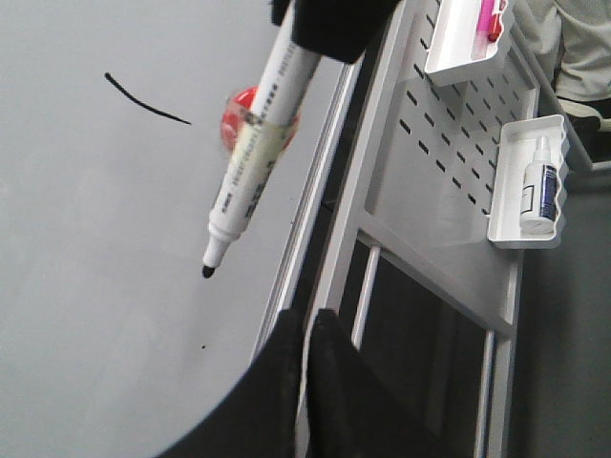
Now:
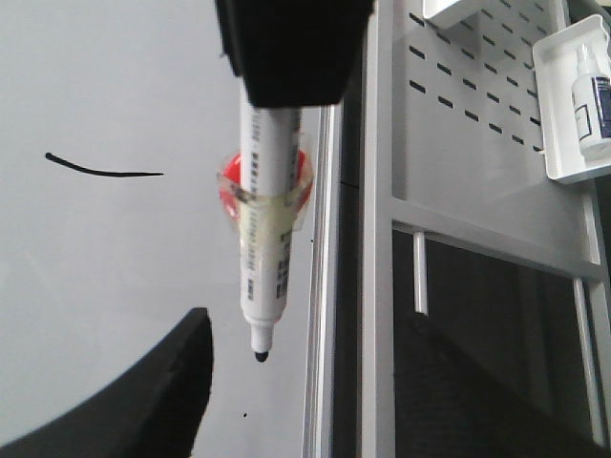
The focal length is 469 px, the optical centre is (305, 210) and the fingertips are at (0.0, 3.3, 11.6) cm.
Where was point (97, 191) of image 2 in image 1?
[134, 121]
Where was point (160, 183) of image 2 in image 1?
[186, 131]
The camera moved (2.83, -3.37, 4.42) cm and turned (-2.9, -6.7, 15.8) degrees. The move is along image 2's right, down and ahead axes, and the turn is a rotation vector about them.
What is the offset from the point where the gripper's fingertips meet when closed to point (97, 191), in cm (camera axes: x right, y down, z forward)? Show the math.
Match in image 1: (134, 121)
Lens distortion: small
With the camera's turn undone = (134, 121) rotated by (2.9, 6.7, -15.8) degrees = (172, 142)
Parallax in x = 172 - 97 = 75 px
Pixels from centre = 172 - 305 = -133 px
Depth = (focal length * move right - pixels from centre * move ahead) / parallax = (469 * 2.83 - (-133) * 4.42) / 75 = (1327.27 - (-587.86)) / 75 = 1915.13 / 75 = 25.5 cm
Right of the camera: about -11.2 cm
Down from the camera: about -1.0 cm
From the fingertips = (right, down, depth) - fingertips = (-11.2, -1.0, 25.5) - (0.0, 3.3, 11.6) = (-11.2, -4.3, 13.9) cm
Between the fingers? no
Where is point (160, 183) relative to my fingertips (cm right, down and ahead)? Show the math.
Match in image 1: (186, 131)
Lens distortion: small
With the camera's turn undone = (186, 131) rotated by (2.9, 6.7, -15.8) degrees = (222, 136)
Parallax in x = 222 - 160 = 62 px
Pixels from centre = 222 - 305 = -83 px
Depth = (focal length * move right - pixels from centre * move ahead) / parallax = (469 * 2.83 - (-83) * 4.42) / 62 = (1327.27 - (-366.86)) / 62 = 1694.13 / 62 = 27.3 cm
Right of the camera = (x - centre x) * depth / focal length = (160 - 305) * 27.3 / 469 = -8.4 cm
Down from the camera = (y - centre y) * depth / focal length = (183 - 210) * 27.3 / 469 = -1.6 cm
From the fingertips = (right, down, depth) - fingertips = (-8.4, -1.6, 27.3) - (0.0, 3.3, 11.6) = (-8.4, -4.9, 15.7) cm
Between the fingers? no
